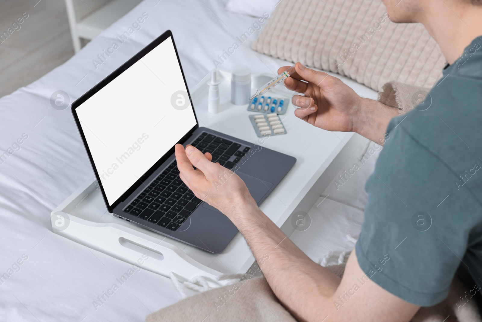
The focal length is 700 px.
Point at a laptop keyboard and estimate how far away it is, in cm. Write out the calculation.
Position in the image: (174, 191)
Endpoints: (142, 218), (231, 141)
Span in the image = sqrt((231 - 142)**2 + (218 - 141)**2) = 118 px
Real span ~ 20.0 cm
Distance = focal length * real span / span in the image = 700 * 20.0 / 118 = 118.6 cm
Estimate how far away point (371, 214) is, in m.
0.86
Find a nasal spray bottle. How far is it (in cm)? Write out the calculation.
Position in the image: (213, 94)
Endpoints: (213, 112), (214, 69)
Span in the image = sqrt((214 - 213)**2 + (112 - 69)**2) = 43 px
Real span ~ 8.6 cm
Distance = focal length * real span / span in the image = 700 * 8.6 / 43 = 140.0 cm
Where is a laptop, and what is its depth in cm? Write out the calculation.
Position in the image: (149, 142)
Endpoints: (102, 80), (236, 233)
Span in the image = sqrt((236 - 102)**2 + (233 - 80)**2) = 203 px
Real span ~ 34.6 cm
Distance = focal length * real span / span in the image = 700 * 34.6 / 203 = 119.3 cm
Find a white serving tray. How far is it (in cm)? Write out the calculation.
Position in the image: (236, 254)
Endpoints: (89, 247), (374, 94)
Span in the image = sqrt((374 - 89)**2 + (247 - 94)**2) = 323 px
Real span ~ 54.5 cm
Distance = focal length * real span / span in the image = 700 * 54.5 / 323 = 118.1 cm
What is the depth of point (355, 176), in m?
1.36
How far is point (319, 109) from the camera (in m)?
1.24
